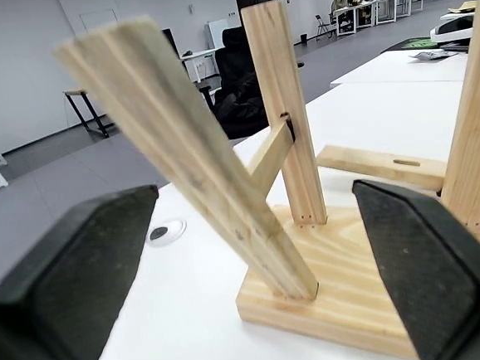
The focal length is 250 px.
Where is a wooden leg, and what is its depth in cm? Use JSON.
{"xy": [264, 19], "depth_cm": 18.0}
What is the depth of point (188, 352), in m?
0.22
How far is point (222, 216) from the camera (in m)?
0.14
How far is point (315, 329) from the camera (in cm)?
20.1
